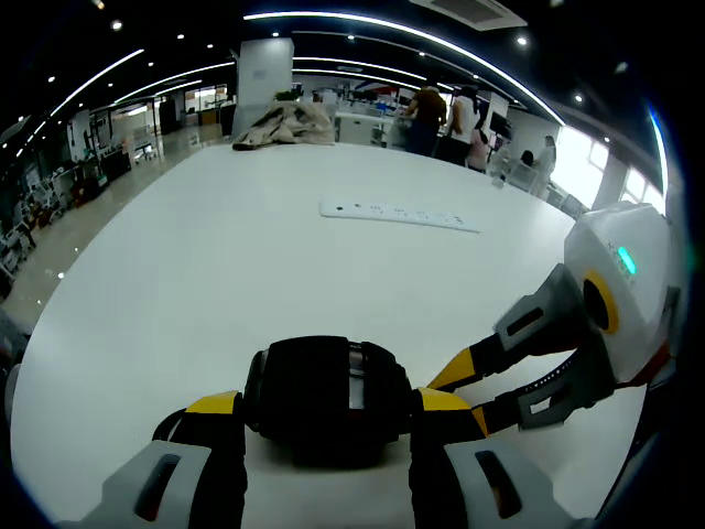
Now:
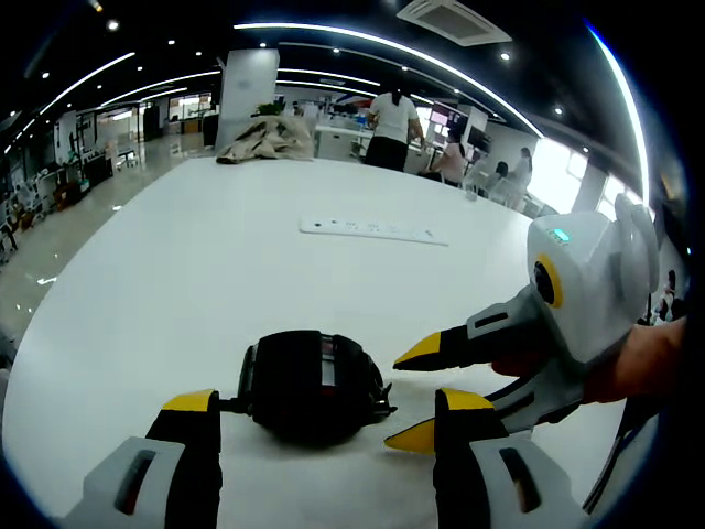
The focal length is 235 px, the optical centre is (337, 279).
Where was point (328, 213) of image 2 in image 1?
[351, 197]
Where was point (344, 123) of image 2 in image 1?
[364, 110]
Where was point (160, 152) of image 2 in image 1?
[178, 144]
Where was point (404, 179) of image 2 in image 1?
[429, 163]
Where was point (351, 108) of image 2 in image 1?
[371, 95]
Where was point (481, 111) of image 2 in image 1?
[502, 97]
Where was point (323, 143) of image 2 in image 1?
[343, 129]
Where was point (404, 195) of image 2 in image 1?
[430, 180]
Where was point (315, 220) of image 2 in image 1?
[337, 204]
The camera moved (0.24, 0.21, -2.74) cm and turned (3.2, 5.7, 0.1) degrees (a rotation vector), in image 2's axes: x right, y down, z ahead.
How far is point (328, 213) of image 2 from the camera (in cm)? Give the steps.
In image 1: (351, 197)
Lens distortion: small
With the camera's turn undone = (351, 197) rotated by (-3.2, -5.7, -0.1) degrees = (327, 212)
Shift in x = 327 - 328 = -1 px, too small to triangulate
Estimated depth ≈ 44.2 cm
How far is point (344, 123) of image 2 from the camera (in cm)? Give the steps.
In image 1: (364, 110)
Lens distortion: too large to triangulate
Estimated depth ≈ 427.2 cm
